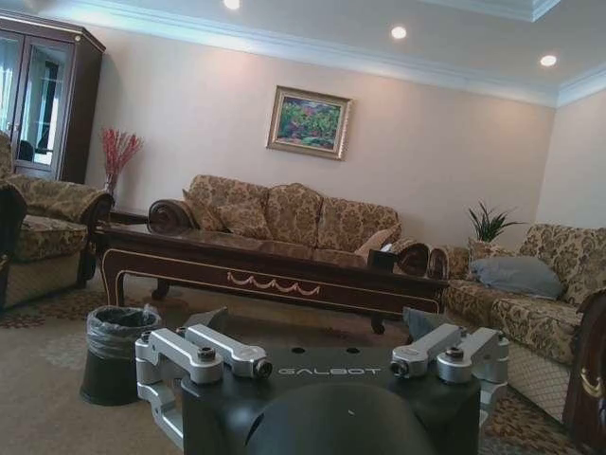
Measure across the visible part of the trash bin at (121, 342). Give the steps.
Real span ≈ 34.0 cm
Endpoints: (116, 405), (125, 307)
Span in the image = √((125 - 116)² + (405 - 307)²) = 98 px
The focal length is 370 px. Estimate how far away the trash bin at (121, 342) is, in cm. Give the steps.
Depth = focal length × real span / span in the image = 370 × 34.0 / 98 = 128.4 cm
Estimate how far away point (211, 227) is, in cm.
309.4
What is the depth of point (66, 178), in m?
3.43
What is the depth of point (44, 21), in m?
3.28
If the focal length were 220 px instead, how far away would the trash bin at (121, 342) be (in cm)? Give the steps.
Depth = focal length × real span / span in the image = 220 × 34.0 / 98 = 76.3 cm
